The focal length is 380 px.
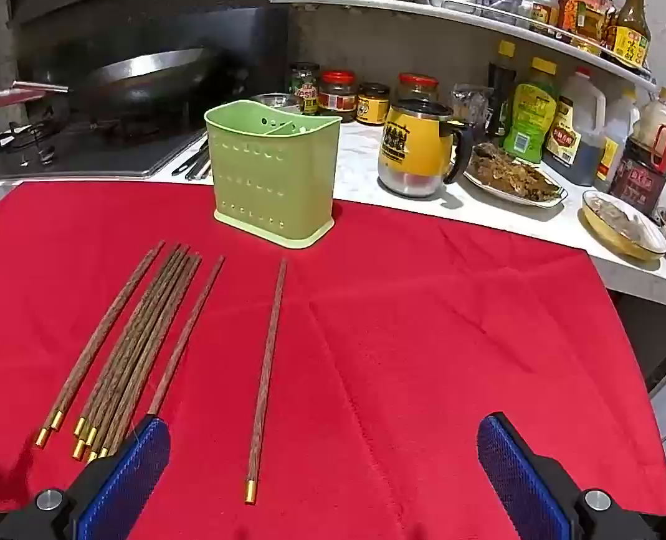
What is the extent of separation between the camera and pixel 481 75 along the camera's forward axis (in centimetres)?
73.4

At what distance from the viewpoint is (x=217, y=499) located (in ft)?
0.689

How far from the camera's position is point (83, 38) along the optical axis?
76.1 centimetres

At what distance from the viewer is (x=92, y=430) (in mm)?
229

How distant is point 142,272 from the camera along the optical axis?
0.375m

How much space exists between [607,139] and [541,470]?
34.15 inches

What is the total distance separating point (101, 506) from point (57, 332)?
0.332 m

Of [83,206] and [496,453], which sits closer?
[496,453]

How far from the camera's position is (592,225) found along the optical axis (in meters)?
0.536

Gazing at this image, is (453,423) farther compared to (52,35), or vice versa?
(52,35)

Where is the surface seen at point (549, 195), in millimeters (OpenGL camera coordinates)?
(363, 134, -567)

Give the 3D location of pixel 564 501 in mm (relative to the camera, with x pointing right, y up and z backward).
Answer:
(49, -47, -59)

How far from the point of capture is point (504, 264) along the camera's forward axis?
16.98 inches

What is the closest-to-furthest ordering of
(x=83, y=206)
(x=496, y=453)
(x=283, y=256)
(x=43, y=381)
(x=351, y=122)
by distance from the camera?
(x=496, y=453)
(x=43, y=381)
(x=283, y=256)
(x=83, y=206)
(x=351, y=122)

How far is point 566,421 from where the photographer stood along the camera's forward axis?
10.58 inches

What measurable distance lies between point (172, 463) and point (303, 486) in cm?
9.3

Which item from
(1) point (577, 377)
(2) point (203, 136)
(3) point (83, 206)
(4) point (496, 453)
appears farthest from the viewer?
(2) point (203, 136)

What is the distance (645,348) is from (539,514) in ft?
3.267

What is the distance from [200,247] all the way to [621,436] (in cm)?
48.0

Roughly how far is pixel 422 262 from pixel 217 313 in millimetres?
224

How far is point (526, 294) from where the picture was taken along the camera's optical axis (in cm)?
39.2

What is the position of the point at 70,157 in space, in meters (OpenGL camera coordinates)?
(-0.532, 0.249, -0.629)

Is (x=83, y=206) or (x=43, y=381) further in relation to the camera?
(x=83, y=206)
